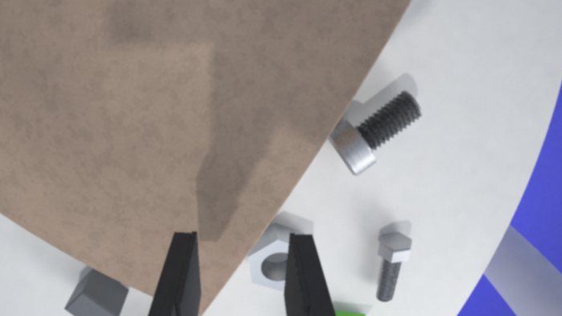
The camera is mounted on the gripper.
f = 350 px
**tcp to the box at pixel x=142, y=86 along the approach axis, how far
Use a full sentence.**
Along the gripper's pointing direction, the box at pixel x=142, y=86 lies ahead of the fingertips by 1.6 centimetres.

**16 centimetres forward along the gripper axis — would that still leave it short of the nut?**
No.

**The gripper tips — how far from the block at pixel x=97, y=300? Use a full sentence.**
The block at pixel x=97, y=300 is located 13.1 centimetres from the end effector's fingertips.

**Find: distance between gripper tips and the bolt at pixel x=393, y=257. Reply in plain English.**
Distance from the fingertips to the bolt at pixel x=393, y=257: 11.8 centimetres.

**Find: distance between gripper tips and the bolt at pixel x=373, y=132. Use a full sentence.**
The Euclidean distance from the gripper fingertips to the bolt at pixel x=373, y=132 is 9.0 centimetres.

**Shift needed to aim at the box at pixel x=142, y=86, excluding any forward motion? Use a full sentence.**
In its own frame, the gripper should go toward the box at pixel x=142, y=86 by 2.8 centimetres to the left and 4.9 centimetres up.

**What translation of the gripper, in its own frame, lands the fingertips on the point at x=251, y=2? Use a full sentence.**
Expressed in the hand's own frame, the displacement to the point at x=251, y=2 is 0.3 centimetres to the right, 7.2 centimetres up and 1.6 centimetres forward.

